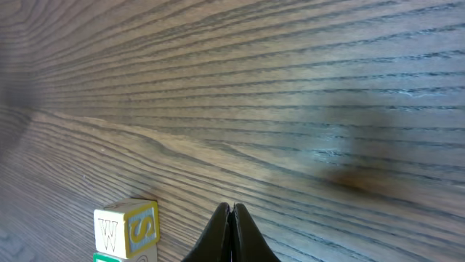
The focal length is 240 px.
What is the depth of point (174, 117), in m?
0.163
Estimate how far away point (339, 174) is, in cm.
11.5
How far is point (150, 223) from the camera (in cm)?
16.5
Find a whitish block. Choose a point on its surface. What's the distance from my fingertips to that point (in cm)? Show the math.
Where the fingertips would meet: pixel (229, 216), depth ≈ 9.5 cm
Whitish block: pixel (126, 225), depth ≈ 14.9 cm
Forward = object depth − fingertip depth = 14.9 − 9.5 = 5.4 cm
Right of the fingertips ≈ -6.6 cm
Down from the fingertips ≈ 2.6 cm
Distance = √(forward² + right² + down²) = √(5.4² + (-6.6)² + 2.6²) = 8.9 cm
